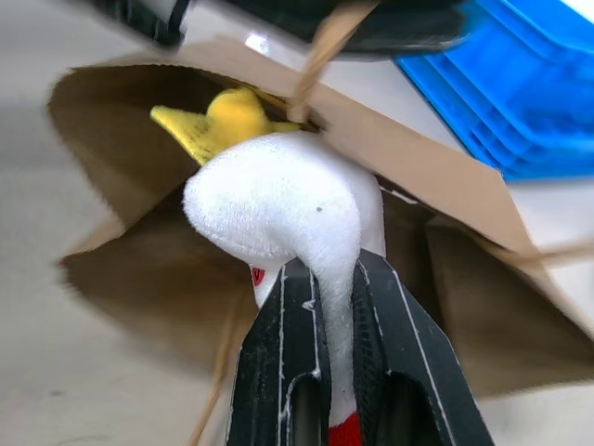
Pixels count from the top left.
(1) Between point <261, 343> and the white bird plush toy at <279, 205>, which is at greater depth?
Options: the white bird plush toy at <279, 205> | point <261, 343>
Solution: the white bird plush toy at <279, 205>
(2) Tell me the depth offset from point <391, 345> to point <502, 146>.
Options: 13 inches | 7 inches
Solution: 13 inches
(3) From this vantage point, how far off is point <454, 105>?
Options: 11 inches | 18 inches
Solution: 18 inches
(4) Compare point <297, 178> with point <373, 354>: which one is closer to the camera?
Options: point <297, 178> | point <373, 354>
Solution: point <373, 354>
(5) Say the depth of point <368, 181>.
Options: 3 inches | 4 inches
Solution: 4 inches
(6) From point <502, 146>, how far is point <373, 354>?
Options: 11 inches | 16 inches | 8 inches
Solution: 16 inches
